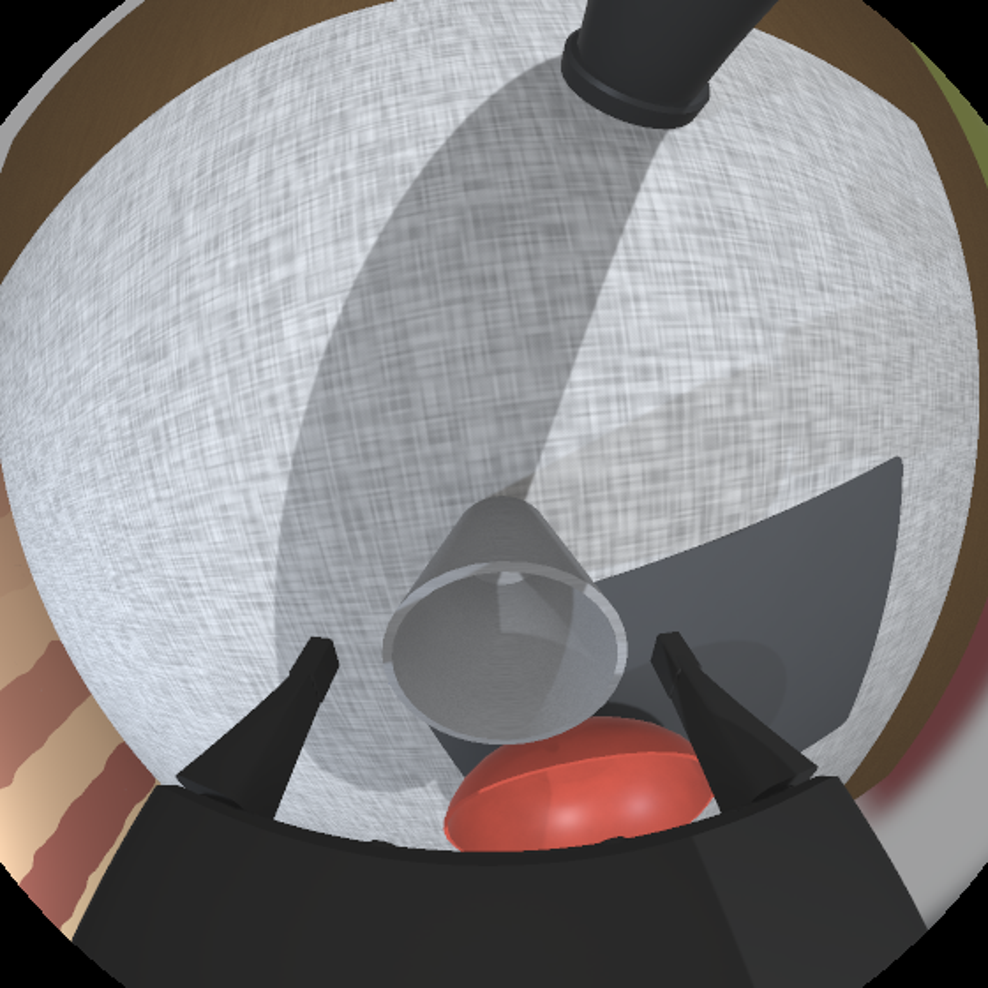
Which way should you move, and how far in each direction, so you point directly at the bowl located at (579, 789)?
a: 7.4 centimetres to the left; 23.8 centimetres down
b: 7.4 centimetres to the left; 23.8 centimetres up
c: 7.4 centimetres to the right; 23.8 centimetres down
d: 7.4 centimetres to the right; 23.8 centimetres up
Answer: c: 7.4 centimetres to the right; 23.8 centimetres down
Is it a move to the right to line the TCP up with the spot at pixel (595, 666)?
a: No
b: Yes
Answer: b: Yes
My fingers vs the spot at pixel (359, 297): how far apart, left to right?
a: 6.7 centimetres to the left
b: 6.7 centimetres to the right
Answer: a: 6.7 centimetres to the left
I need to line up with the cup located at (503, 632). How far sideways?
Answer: 0.4 centimetres to the right.
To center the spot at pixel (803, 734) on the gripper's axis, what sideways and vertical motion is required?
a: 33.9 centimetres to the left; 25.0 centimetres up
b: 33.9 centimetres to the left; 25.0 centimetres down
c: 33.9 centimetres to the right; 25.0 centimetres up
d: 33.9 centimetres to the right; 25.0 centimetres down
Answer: d: 33.9 centimetres to the right; 25.0 centimetres down
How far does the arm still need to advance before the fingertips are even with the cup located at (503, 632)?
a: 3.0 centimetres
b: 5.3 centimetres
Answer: b: 5.3 centimetres
